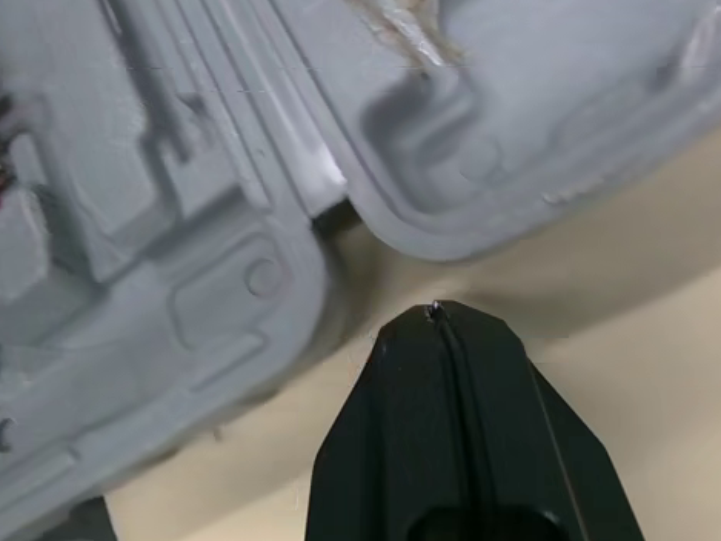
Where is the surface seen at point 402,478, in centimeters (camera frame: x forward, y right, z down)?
(6.0, 0.4, 2.1)

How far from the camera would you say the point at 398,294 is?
4.25 inches

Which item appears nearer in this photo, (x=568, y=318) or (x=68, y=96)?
(x=568, y=318)

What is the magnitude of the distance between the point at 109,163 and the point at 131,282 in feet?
0.08

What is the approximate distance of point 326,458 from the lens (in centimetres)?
6.8

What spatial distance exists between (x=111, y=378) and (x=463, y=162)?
0.268 feet

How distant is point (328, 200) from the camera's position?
0.324 feet

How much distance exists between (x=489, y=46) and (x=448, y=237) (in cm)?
4.2

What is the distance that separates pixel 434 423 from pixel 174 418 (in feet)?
0.18

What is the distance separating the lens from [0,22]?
15.6 cm

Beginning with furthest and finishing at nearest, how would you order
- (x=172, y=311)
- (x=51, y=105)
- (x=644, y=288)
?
(x=51, y=105) → (x=172, y=311) → (x=644, y=288)

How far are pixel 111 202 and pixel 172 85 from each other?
0.089ft

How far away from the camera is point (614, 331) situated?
0.320 ft

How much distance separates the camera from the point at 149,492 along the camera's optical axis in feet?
0.40

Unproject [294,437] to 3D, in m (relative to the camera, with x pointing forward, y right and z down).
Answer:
(0.113, -0.012, 0.031)

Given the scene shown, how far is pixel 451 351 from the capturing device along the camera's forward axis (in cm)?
7.6

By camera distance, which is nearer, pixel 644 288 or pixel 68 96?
pixel 644 288

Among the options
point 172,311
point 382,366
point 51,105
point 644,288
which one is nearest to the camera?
point 382,366

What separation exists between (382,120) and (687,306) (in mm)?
58

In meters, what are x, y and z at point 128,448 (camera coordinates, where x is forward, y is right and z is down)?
(0.104, -0.040, 0.030)

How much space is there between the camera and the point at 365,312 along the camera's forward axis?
11.0cm

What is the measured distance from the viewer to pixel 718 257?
94 millimetres

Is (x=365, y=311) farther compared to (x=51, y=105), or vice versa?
(x=51, y=105)
